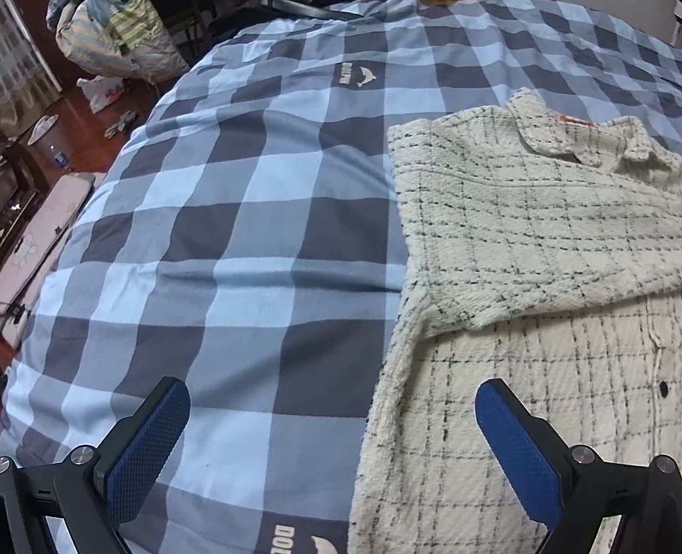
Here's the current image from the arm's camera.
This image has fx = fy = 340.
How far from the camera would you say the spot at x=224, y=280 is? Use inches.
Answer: 11.9 inches
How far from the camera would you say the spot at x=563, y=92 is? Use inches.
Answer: 15.3 inches
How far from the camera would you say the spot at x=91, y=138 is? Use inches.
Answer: 59.6 inches
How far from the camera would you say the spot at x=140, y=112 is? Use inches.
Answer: 59.6 inches
